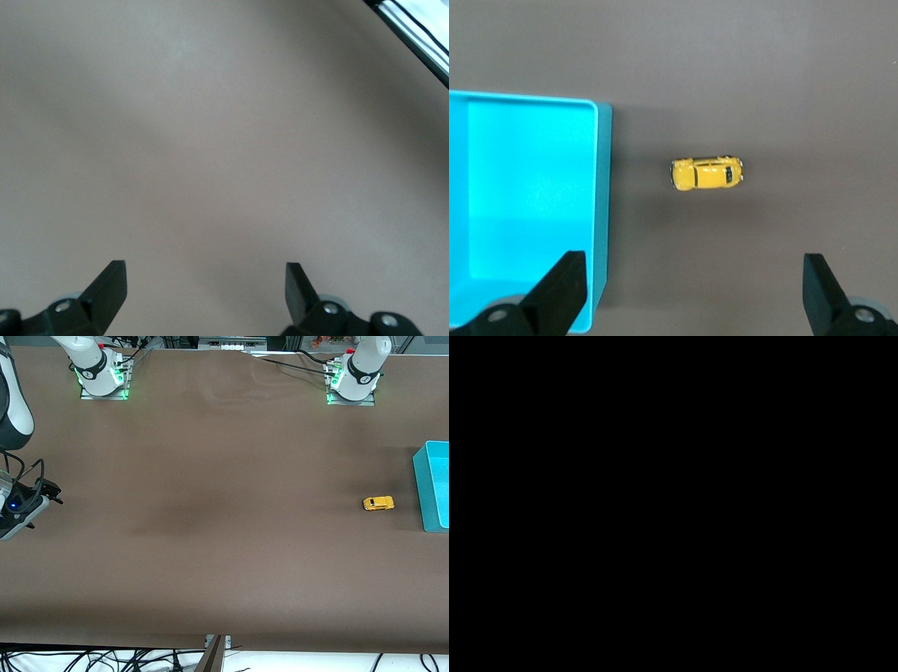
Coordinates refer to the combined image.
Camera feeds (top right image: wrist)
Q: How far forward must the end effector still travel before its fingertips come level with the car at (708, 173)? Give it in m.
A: 0.369m
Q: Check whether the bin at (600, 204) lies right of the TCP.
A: No
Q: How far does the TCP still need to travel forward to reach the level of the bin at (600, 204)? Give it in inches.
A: 13.6in
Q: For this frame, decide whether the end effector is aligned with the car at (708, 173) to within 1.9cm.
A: No
